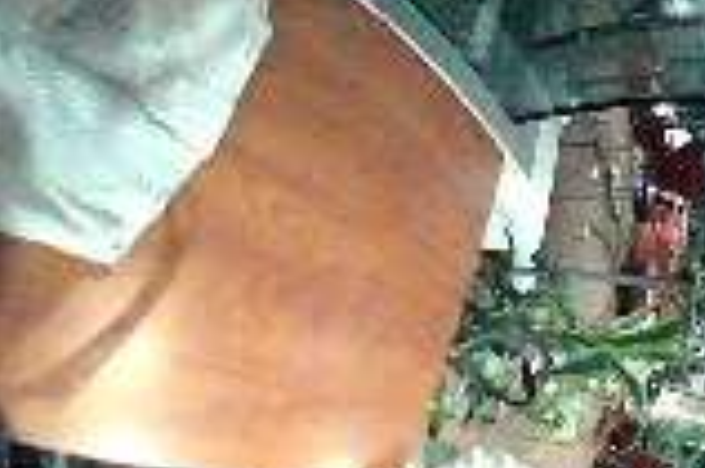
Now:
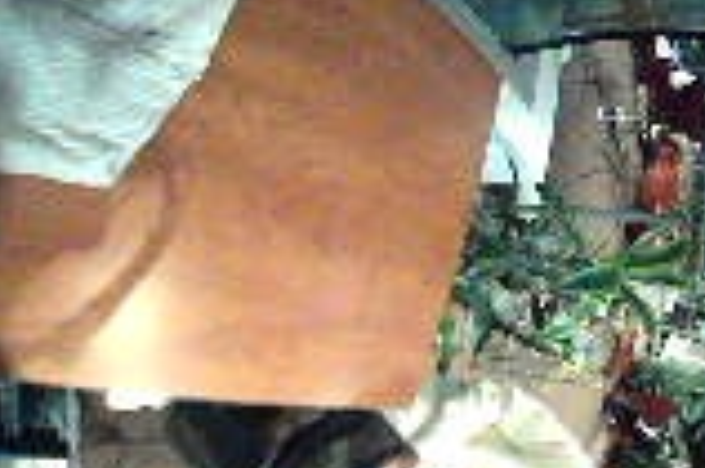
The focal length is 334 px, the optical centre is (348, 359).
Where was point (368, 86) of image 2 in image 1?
[374, 168]
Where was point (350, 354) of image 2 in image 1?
[344, 433]
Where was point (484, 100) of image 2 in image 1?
[487, 177]
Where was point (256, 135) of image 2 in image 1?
[261, 217]
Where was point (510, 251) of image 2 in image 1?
[504, 322]
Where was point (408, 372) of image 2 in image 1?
[400, 447]
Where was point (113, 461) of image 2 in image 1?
out of view
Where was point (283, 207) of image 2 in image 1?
[284, 288]
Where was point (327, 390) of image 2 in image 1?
[321, 467]
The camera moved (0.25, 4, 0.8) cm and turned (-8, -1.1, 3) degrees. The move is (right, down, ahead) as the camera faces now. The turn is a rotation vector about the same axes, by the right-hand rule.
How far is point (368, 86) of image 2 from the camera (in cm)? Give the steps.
Same point in image 1: (374, 168)
Lens distortion: too large to triangulate
Estimated depth ≈ 32.7 cm
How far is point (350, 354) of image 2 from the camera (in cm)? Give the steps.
Same point in image 1: (344, 433)
Lens distortion: small
With the camera's turn undone = (344, 433) rotated by (8, 1.1, -3) degrees = (353, 385)
Parallax in y = 385 − 354 = 31 px
Pixels from centre = 385 − 359 = 26 px
Depth = (focal length × move down − pixels from centre × move ahead) / parallax = (334 × 4 − 26 × 0.8) / 31 = (1336 − 20.8) / 31 = 1315.2 / 31 = 42.4 cm
